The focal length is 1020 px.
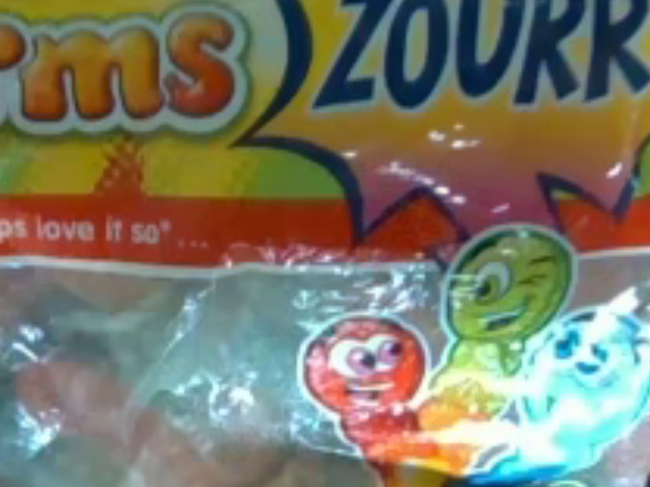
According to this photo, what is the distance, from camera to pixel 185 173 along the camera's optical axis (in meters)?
0.102

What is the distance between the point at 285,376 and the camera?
111 millimetres

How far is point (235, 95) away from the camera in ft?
0.329

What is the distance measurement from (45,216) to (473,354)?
0.158 ft

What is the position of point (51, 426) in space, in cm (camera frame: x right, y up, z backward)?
(-2.9, -2.0, -10.8)

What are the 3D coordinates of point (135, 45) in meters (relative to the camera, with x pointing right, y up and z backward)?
(-0.019, 0.019, -0.097)

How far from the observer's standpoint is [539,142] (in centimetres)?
10.8

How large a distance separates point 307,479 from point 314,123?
41 millimetres

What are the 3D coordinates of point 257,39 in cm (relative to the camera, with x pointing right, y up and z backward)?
(-0.7, 2.0, -9.9)

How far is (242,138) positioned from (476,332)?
3.4 centimetres

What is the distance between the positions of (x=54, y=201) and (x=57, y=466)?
0.030 m

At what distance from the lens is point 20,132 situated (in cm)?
9.7

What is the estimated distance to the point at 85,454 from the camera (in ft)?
0.362

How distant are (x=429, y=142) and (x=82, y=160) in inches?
1.39

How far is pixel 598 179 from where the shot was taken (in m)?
0.110

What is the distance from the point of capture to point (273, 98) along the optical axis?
0.332 feet

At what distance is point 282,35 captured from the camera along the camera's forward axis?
99 mm

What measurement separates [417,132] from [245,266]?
0.073 feet
